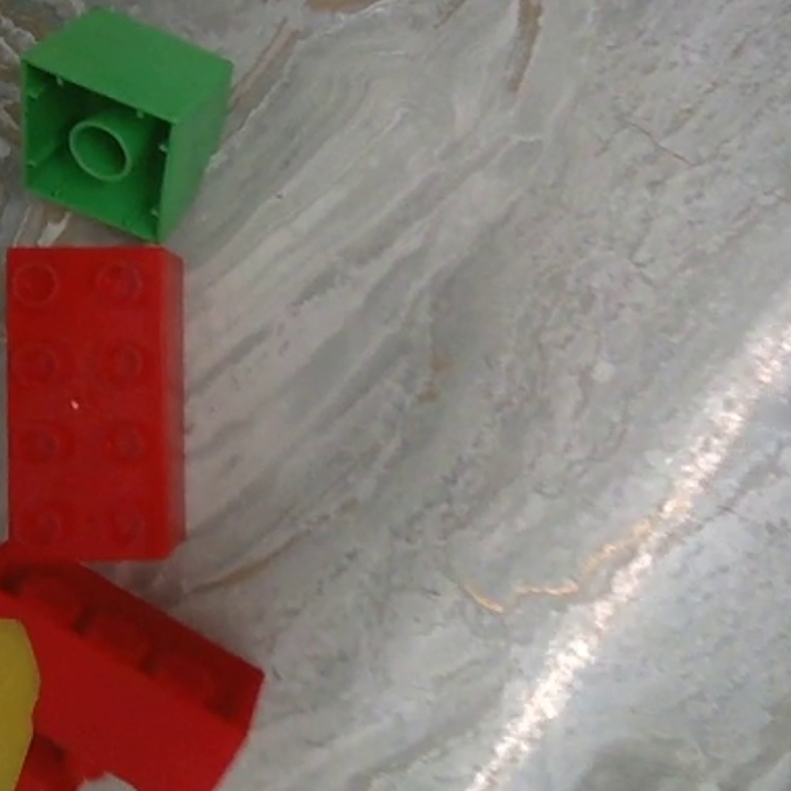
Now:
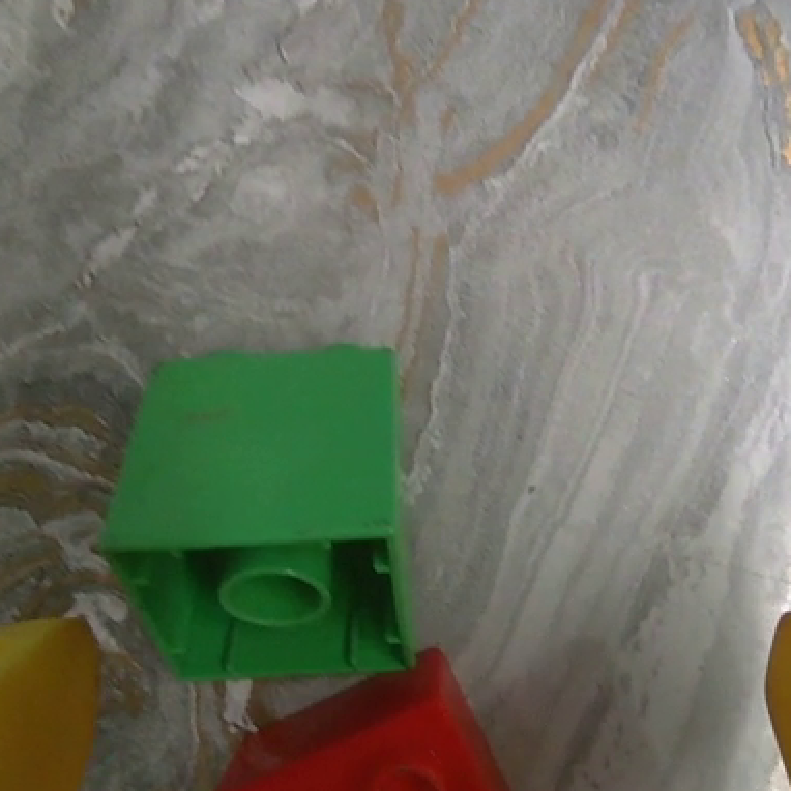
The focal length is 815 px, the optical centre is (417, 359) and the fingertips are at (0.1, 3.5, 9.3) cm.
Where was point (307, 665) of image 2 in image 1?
[101, 214]
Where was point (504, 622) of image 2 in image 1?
[226, 264]
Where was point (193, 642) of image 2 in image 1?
[42, 169]
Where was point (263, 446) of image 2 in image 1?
[134, 62]
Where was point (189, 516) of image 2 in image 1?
[75, 63]
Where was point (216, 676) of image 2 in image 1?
[46, 198]
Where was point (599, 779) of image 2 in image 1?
[239, 378]
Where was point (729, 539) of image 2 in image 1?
[377, 277]
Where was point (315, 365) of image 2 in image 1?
[186, 49]
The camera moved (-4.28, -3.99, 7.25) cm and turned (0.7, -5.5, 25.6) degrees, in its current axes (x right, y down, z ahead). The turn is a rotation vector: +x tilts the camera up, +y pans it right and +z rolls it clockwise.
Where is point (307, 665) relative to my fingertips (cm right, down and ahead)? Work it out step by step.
Match in image 1: (101, 214)
Lens distortion: small
Corrected for the turn = (101, 214) rotated by (-0.7, 5.5, -25.6) degrees = (158, 357)
Parallax in y = 357 − 665 = -308 px
Pixels from centre = 357 − 359 = -2 px
Depth = (focal length × move down − pixels from centre × move ahead) / parallax = (815 × (-3.99) − (-2) × 7.25) / (-308) = (-3251.85 − (-14.5)) / (-308) = -3237.35 / (-308) = 10.5 cm
Right of the camera = (x − centre x) × depth / focal length = (307 − 417) × 10.5 / 815 = -1.4 cm
Down from the camera = (y − centre y) × depth / focal length = (665 − 359) × 10.5 / 815 = 3.9 cm
Offset = (right, down, depth) − fingertips = (-1.4, 3.9, 10.5) − (0.1, 3.5, 9.3) = (-1.5, 0.4, 1.2) cm
Is that point where the fingertips would close? maybe
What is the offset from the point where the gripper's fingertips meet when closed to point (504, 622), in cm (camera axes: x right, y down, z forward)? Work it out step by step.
Match in image 1: (226, 264)
Lens distortion: small
Corrected for the turn = (226, 264) rotated by (-0.7, 5.5, -25.6) degrees = (285, 348)
Parallax in y = 348 − 622 = -274 px
Pixels from centre = 348 − 359 = -11 px
Depth = (focal length × move down − pixels from centre × move ahead) / parallax = (815 × (-3.99) − (-11) × 7.25) / (-274) = (-3251.85 − (-79.75)) / (-274) = -3172.1 / (-274) = 11.6 cm
Right of the camera = (x − centre x) × depth / focal length = (504 − 417) × 11.6 / 815 = 1.2 cm
Down from the camera = (y − centre y) × depth / focal length = (622 − 359) × 11.6 / 815 = 3.7 cm
Offset = (right, down, depth) − fingertips = (1.2, 3.7, 11.6) − (0.1, 3.5, 9.3) = (1.1, 0.2, 2.3) cm
Is that point where the fingertips would close? no
